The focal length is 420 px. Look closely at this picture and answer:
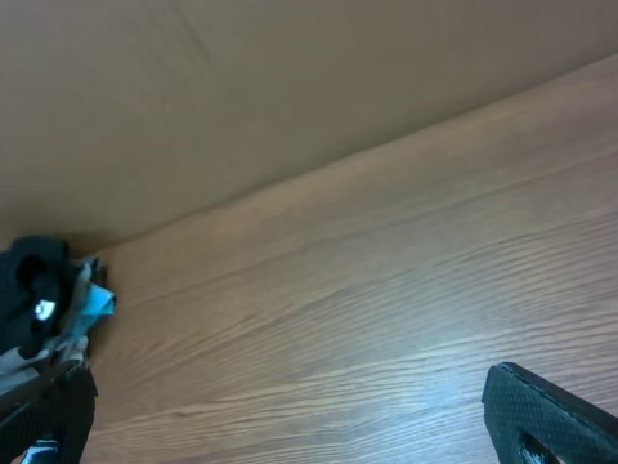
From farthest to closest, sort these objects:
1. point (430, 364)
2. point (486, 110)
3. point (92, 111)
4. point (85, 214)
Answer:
point (85, 214) > point (486, 110) > point (92, 111) > point (430, 364)

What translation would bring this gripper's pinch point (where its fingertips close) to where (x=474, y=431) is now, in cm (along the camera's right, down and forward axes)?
(20.2, 20.3, 41.1)

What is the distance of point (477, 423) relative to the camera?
0.509m

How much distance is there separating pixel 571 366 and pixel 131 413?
641 mm

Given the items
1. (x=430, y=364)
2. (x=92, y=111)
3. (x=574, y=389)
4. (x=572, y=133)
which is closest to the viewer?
(x=574, y=389)

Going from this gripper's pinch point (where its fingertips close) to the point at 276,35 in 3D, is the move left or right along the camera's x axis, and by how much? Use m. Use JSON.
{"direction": "left", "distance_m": 0.042}

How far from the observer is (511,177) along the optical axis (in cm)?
65.4

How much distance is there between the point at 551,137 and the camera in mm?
665

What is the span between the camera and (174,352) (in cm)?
70.5

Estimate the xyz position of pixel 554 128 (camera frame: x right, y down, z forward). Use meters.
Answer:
(0.385, -0.163, 0.671)

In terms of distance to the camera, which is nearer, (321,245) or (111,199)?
(321,245)

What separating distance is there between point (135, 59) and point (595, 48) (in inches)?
28.43

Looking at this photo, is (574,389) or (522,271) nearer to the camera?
(574,389)

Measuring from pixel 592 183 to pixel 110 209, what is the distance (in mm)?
819

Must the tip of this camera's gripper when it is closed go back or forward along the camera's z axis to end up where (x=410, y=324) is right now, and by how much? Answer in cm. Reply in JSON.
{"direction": "forward", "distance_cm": 50.0}

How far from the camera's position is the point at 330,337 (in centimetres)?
62.6

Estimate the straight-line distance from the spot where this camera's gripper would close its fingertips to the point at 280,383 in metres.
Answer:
0.556

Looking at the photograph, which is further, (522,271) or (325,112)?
(325,112)

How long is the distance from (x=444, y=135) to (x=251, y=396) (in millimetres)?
537

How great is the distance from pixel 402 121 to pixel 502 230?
0.875 ft

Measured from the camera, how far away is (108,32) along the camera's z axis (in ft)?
1.734

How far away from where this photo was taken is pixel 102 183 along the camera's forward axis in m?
0.741

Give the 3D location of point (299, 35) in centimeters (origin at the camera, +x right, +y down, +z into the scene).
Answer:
(-1.4, -27.9, 58.9)

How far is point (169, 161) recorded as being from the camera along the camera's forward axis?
2.404 feet

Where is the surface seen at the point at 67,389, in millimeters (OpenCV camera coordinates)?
(-49, 32, 81)

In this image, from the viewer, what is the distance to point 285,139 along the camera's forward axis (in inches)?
29.31

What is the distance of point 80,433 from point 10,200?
82.4 centimetres
